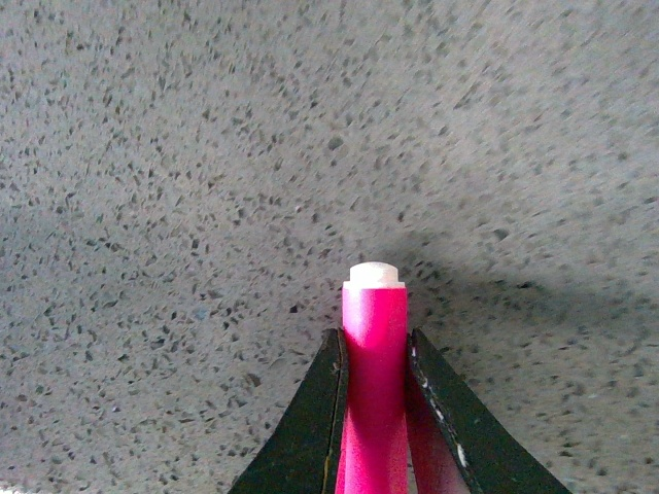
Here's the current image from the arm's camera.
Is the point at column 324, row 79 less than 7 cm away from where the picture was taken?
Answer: no
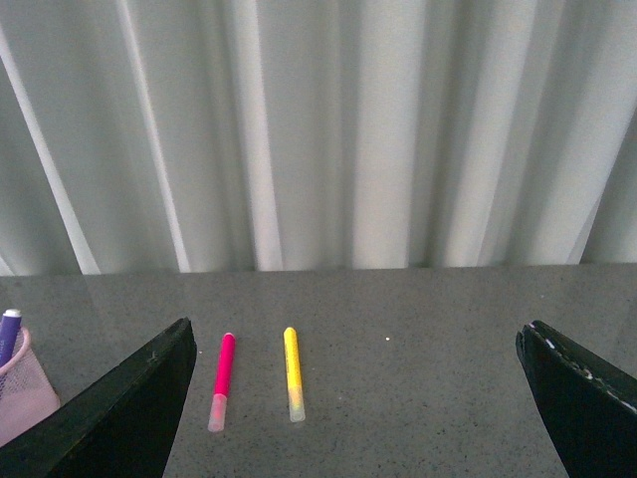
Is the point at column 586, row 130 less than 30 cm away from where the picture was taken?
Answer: no
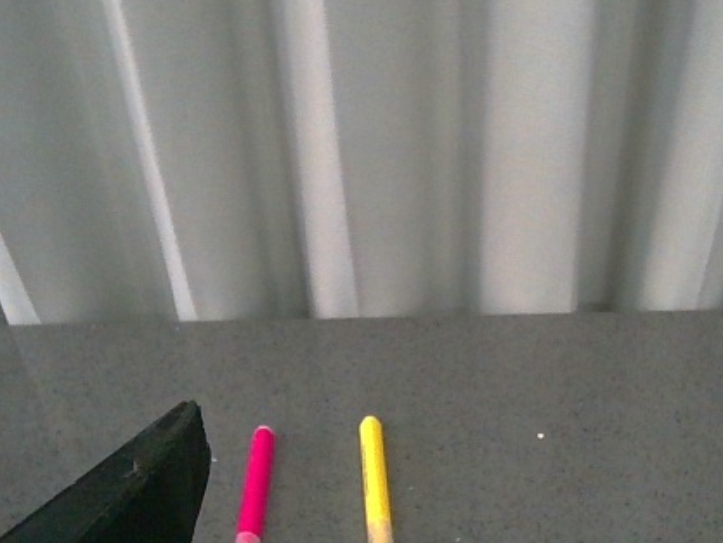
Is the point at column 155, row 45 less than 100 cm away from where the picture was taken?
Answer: yes
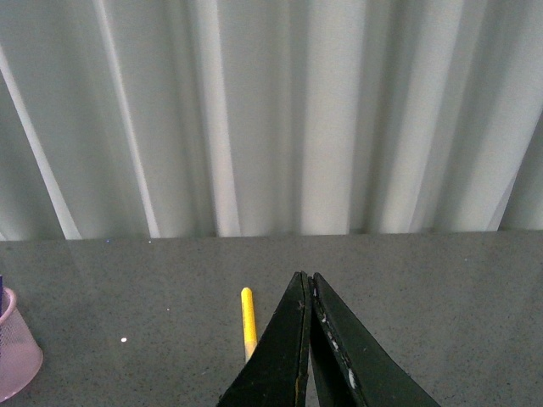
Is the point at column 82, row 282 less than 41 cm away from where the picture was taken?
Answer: no
